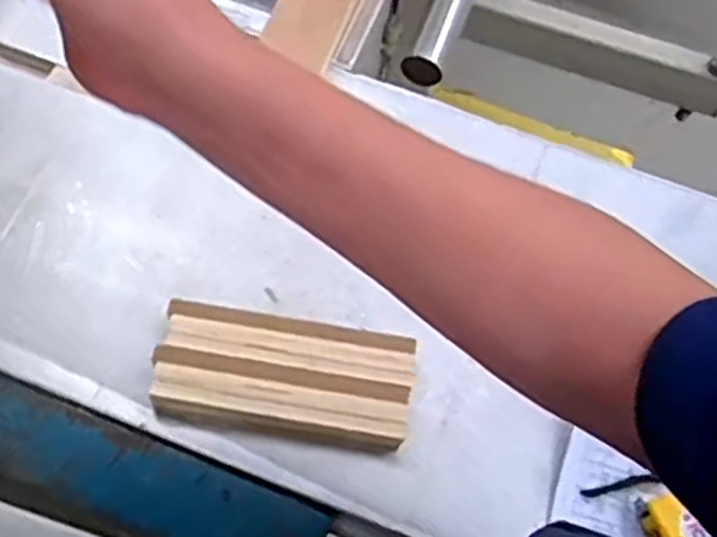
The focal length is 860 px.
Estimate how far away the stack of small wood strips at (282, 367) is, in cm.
64.0
